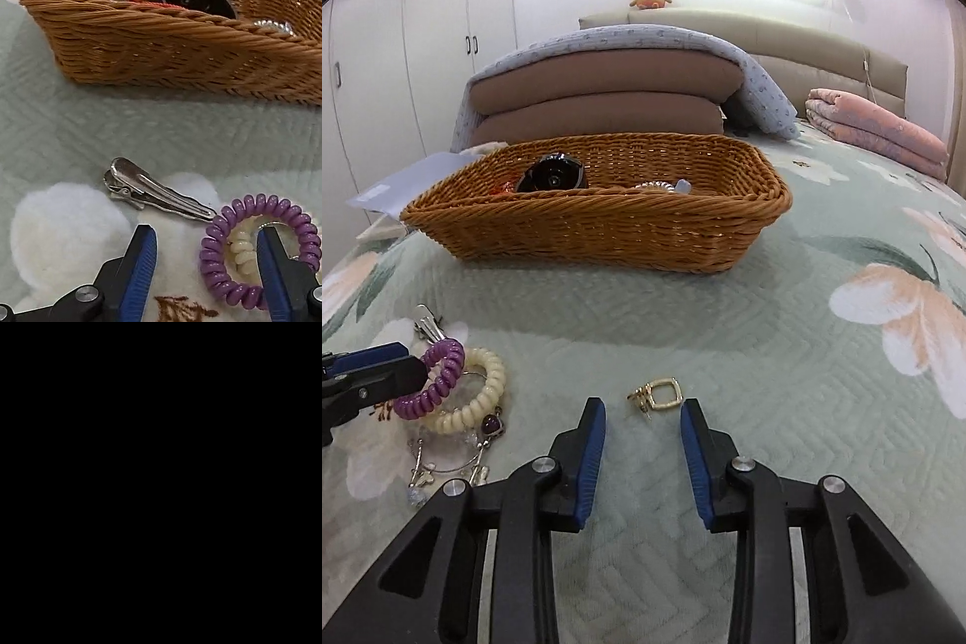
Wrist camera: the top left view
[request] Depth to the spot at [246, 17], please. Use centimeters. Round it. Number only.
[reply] 30
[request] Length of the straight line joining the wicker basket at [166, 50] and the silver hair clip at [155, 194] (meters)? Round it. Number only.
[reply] 0.08
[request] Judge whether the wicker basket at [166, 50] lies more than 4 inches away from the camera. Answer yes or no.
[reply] Yes.
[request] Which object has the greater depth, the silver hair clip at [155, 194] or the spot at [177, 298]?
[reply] silver hair clip at [155, 194]
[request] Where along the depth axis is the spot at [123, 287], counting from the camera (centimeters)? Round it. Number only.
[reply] 8
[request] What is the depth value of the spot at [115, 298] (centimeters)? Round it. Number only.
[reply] 8
